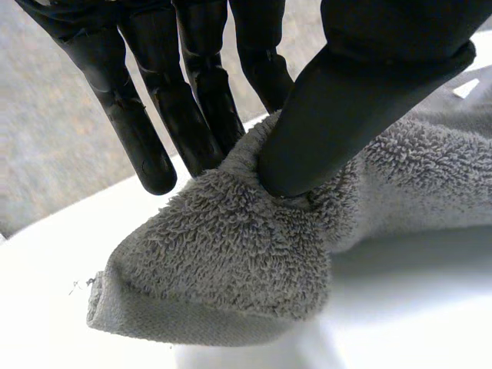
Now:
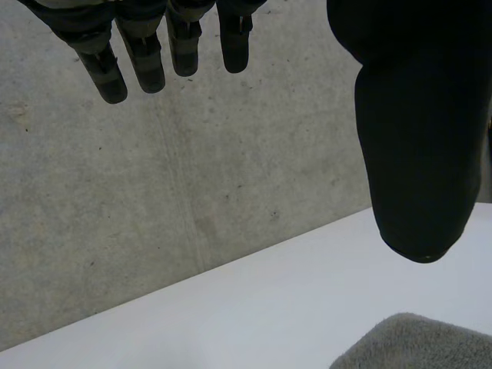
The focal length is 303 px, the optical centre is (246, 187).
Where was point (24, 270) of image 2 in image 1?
[83, 136]
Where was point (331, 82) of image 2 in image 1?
out of view
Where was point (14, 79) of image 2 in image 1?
out of view
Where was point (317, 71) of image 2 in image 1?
out of view
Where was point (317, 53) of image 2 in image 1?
out of view
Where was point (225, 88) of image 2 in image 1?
out of view
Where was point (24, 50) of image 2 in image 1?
out of view
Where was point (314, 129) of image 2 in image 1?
out of view
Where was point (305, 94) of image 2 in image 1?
out of view
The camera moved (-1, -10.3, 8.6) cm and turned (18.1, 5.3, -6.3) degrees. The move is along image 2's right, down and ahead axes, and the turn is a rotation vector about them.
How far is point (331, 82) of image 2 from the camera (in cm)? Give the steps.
Match in image 1: out of view, so can't triangulate
Depth by eye ≈ 81.8 cm
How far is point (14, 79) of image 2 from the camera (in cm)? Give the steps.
Match in image 1: out of view, so can't triangulate
Depth by eye ≈ 52.6 cm
